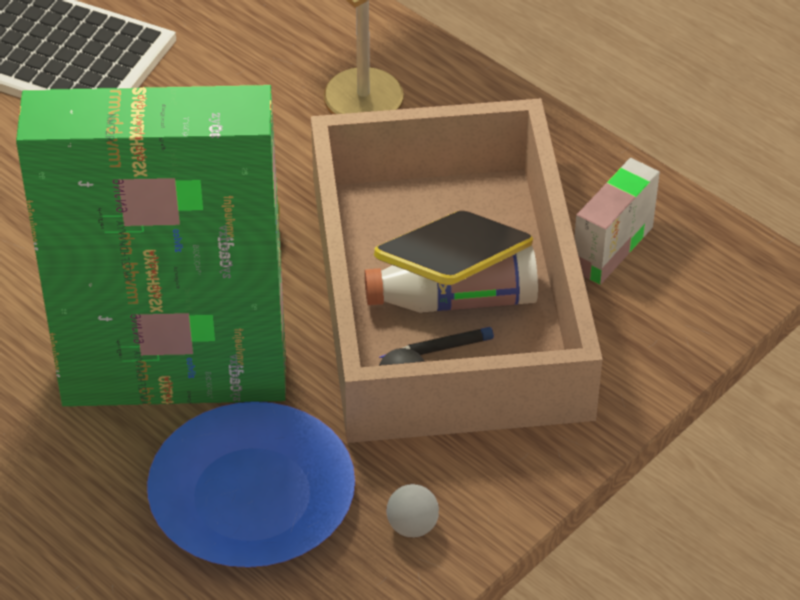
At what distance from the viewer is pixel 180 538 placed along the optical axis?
1.653m

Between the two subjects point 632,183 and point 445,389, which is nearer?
point 445,389

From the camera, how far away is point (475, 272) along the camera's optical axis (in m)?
1.729

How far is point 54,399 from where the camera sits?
5.799ft

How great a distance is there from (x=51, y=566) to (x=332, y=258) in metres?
0.334

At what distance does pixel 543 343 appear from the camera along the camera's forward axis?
71.07 inches

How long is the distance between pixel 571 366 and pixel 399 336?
0.174 meters

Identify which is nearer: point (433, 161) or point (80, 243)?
point (80, 243)

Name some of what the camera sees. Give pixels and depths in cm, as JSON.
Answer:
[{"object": "bottle", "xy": [469, 293], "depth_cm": 179.9}, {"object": "plate", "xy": [251, 484], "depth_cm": 170.5}]

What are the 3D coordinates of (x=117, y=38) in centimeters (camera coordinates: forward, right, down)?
(203.9, -26.3, -24.3)

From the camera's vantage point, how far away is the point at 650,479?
112.88 inches

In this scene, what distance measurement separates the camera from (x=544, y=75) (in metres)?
3.397

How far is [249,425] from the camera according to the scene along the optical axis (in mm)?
1734

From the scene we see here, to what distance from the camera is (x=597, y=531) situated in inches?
110.65

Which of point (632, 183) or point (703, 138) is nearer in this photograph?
point (632, 183)

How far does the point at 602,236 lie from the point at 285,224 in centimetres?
28.1

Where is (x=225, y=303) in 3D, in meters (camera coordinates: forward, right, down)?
(1.677, -0.133, 0.003)

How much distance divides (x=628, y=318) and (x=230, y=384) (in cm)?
33.9
